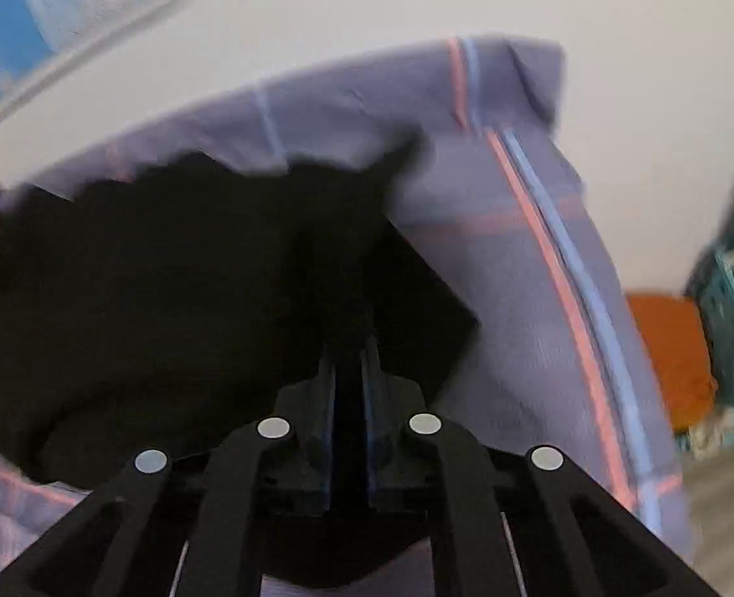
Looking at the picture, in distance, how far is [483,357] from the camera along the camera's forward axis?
0.487ft

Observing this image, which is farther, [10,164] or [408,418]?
[10,164]

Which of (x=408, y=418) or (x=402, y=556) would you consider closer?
(x=408, y=418)

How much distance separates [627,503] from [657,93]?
1.140ft

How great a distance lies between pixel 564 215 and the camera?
0.576 feet

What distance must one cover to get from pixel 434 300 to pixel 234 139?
0.230m

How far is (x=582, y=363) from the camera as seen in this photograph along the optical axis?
0.134 m

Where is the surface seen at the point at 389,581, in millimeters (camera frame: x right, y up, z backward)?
(9, -96, -109)

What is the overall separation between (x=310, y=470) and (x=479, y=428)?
80 millimetres

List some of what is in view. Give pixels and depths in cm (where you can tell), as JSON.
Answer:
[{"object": "sheet", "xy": [523, 284], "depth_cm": 16.1}, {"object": "black garment", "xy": [163, 297]}]

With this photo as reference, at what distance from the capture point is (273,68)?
0.855 ft

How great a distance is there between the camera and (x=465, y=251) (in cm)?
18.0

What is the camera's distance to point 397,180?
8.45 inches

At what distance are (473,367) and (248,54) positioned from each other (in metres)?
0.268

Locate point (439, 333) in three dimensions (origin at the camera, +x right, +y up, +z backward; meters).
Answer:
(0.027, -0.013, -0.146)

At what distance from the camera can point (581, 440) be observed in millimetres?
119

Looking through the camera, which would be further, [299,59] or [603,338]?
[299,59]

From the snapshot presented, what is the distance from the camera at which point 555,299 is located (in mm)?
153
